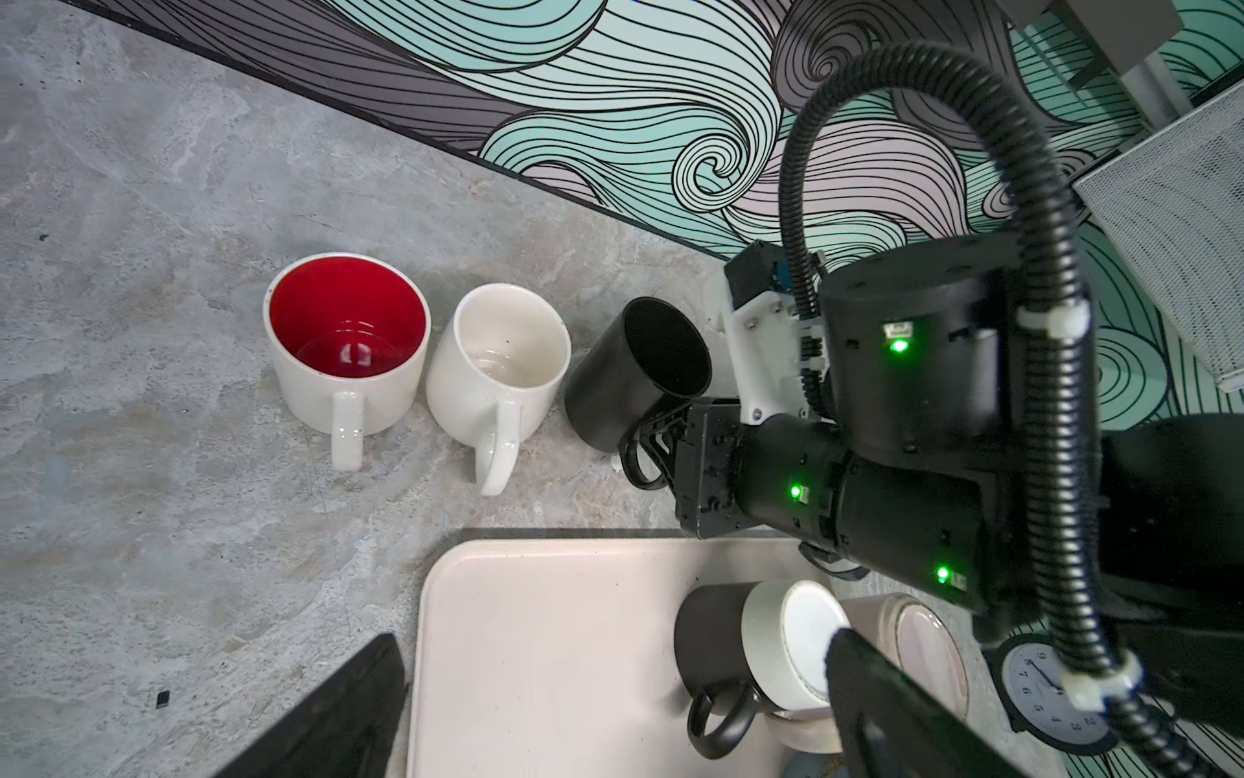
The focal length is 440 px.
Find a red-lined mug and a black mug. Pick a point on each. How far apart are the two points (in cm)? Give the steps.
Red-lined mug: pixel (347, 338), depth ≈ 30.6 cm
Black mug: pixel (632, 377), depth ≈ 29.5 cm
Difference across the image ≈ 20.1 cm
Depth difference = 30.6 − 29.5 = 1.1 cm
Straight-line distance = √(difference across the image² + depth difference²) = √(20.1² + 1.1²) = 20.1 cm
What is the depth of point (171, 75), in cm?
35.4
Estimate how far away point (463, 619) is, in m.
0.282
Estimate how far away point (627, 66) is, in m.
0.455
